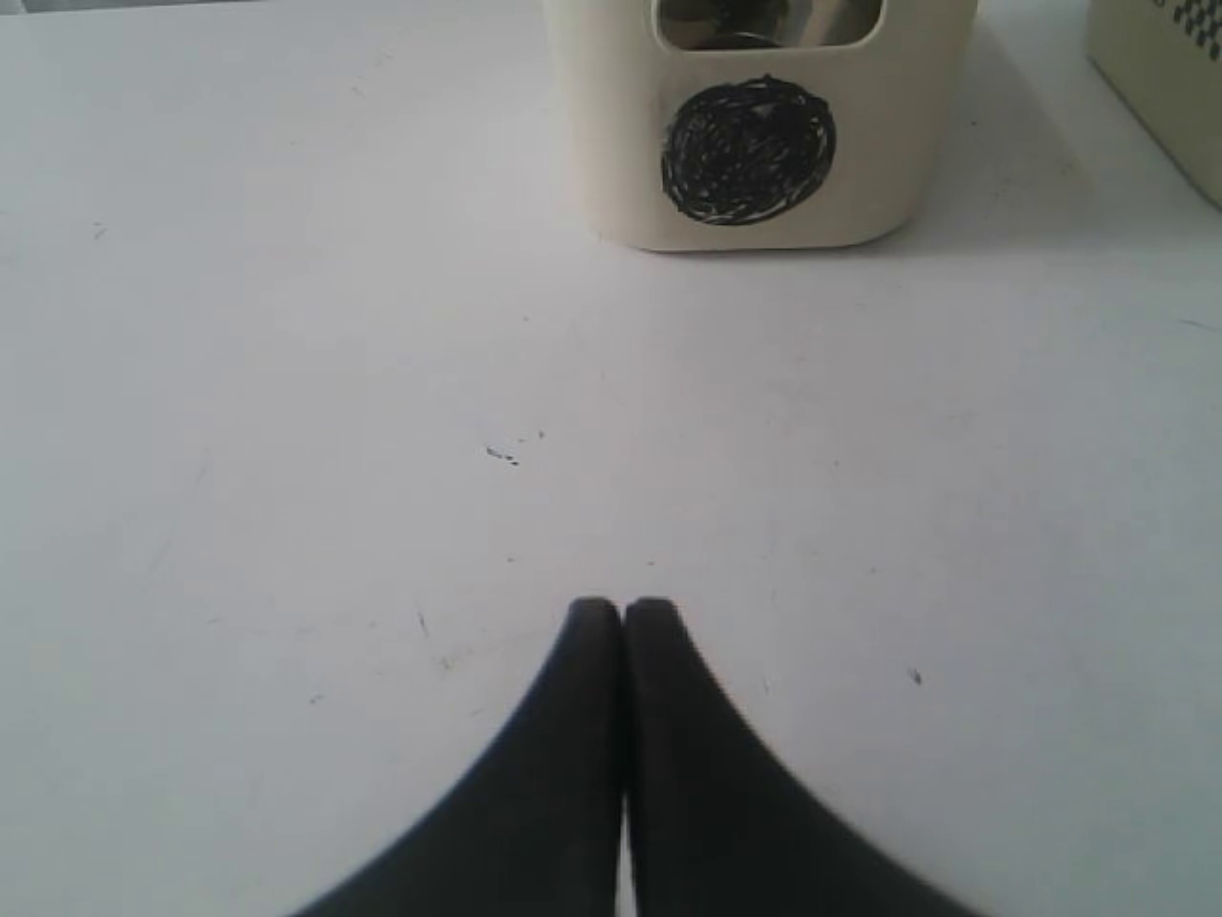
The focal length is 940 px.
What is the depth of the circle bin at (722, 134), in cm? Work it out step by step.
True size ≈ 14.3 cm
Opposite edges: (569, 125), (942, 125)
Size in the image = 942 − 569 = 373 px
Depth = focal length × true size ÷ size in the image = 940 × 14.3 ÷ 373 = 36.0 cm
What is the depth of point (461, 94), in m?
0.529
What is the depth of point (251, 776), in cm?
23.7
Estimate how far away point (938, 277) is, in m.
0.387
